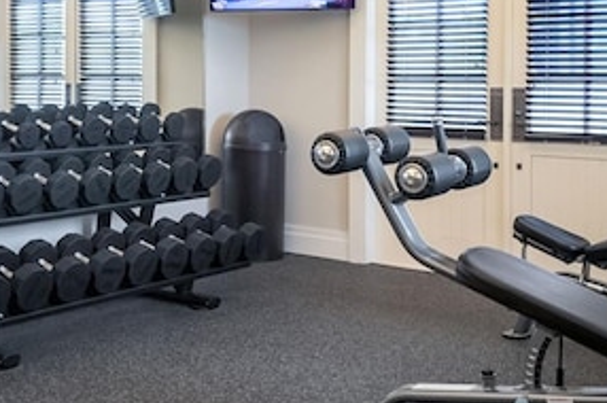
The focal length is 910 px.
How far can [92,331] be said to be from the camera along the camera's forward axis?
4174 mm

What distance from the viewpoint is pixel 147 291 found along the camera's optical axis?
4.30 metres

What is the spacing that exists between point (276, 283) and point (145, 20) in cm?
177

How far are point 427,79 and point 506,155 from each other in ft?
2.26

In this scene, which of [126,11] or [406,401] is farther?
[126,11]

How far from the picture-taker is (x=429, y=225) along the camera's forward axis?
577cm

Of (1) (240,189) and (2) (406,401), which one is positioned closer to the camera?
(2) (406,401)

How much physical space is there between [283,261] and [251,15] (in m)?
1.70

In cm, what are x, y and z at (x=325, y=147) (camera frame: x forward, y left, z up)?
(269, -6, 16)

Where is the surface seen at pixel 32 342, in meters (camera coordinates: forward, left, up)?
(3.98, 1.20, -0.63)

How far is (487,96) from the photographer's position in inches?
215

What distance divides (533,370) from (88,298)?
6.58 ft

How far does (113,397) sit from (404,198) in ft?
4.33

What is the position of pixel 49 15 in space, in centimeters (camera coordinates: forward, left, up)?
(490, 140, 102)

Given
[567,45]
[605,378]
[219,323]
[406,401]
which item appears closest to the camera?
[406,401]

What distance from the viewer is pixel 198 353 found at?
3866 mm

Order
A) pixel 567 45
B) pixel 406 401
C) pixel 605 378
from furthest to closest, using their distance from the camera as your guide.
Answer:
pixel 567 45 → pixel 605 378 → pixel 406 401

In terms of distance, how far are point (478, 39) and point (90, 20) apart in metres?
2.28

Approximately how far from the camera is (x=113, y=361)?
3724 millimetres

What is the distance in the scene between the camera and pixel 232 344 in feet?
13.1

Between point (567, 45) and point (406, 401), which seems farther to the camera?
point (567, 45)

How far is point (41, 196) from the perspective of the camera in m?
3.92

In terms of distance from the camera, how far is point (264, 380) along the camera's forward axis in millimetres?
3518
